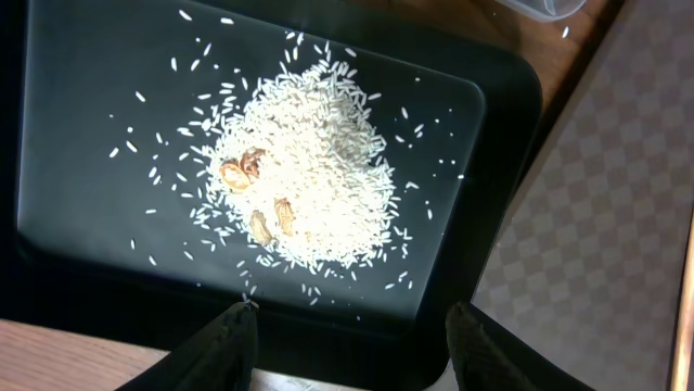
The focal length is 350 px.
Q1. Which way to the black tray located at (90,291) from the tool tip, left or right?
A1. left

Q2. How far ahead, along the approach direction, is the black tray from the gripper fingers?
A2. 8.7 centimetres

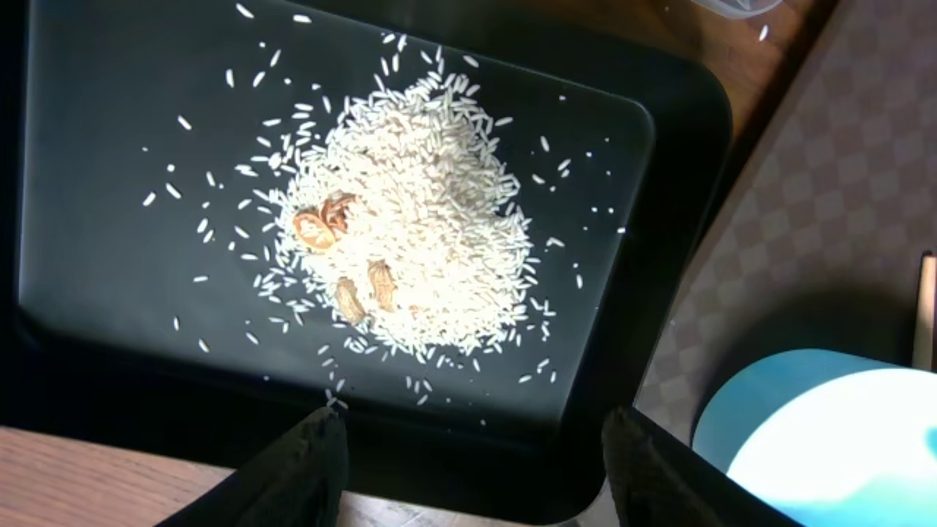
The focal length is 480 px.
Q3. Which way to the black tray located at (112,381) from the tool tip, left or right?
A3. left

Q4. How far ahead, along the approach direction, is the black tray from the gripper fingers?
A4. 9.0 centimetres

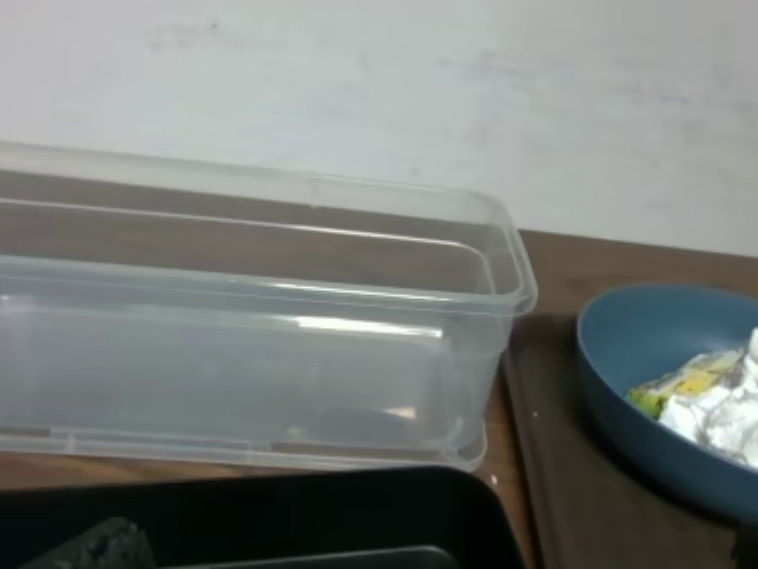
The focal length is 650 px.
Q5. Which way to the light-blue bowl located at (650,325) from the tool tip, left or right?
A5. right

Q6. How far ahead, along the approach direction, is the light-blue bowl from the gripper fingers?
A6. 32.0 centimetres

